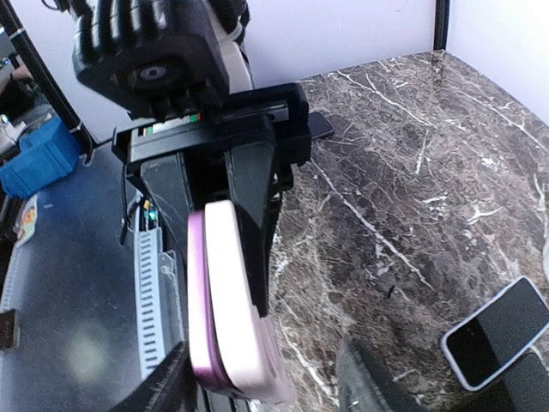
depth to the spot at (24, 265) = 18.1 in
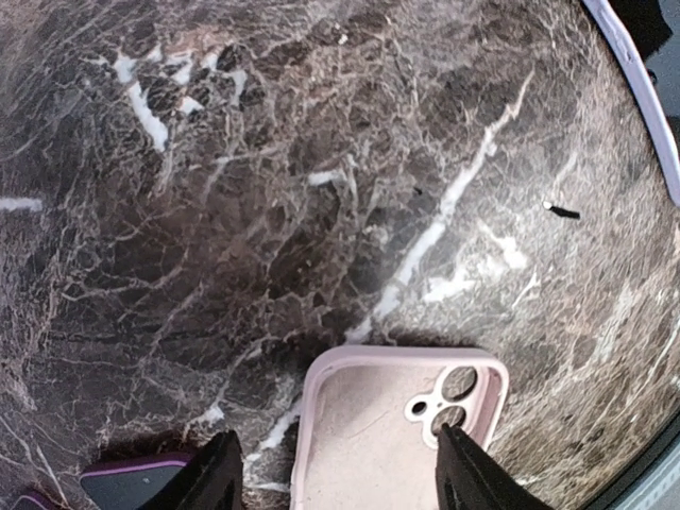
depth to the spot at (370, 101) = 4.2 in
